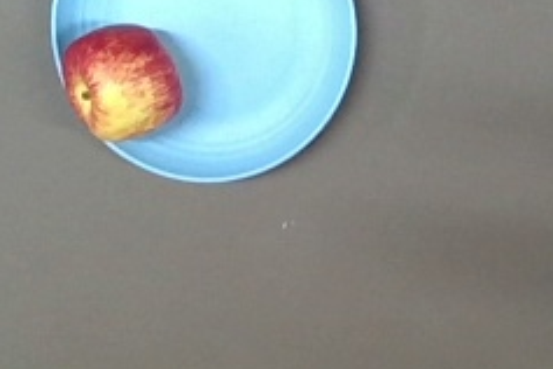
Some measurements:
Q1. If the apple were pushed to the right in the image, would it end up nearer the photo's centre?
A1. yes

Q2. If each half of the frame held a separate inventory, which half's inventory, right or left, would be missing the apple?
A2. right

